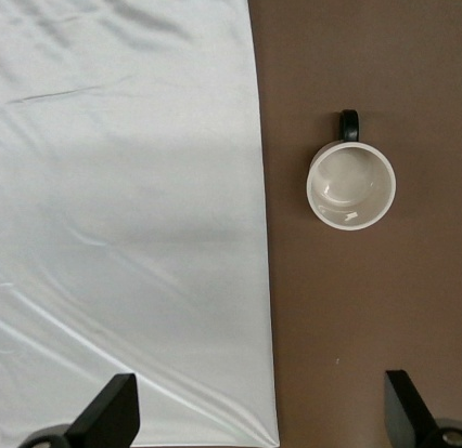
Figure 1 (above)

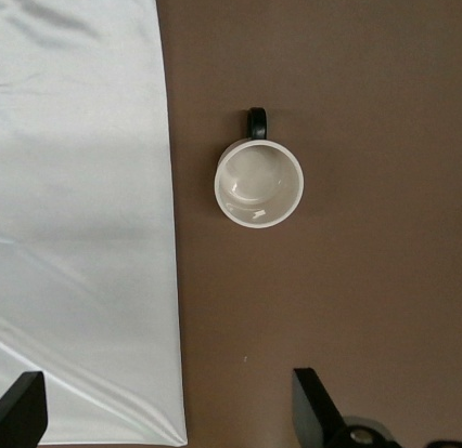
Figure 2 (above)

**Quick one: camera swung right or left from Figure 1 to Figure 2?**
right

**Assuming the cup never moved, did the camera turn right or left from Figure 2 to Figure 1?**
left

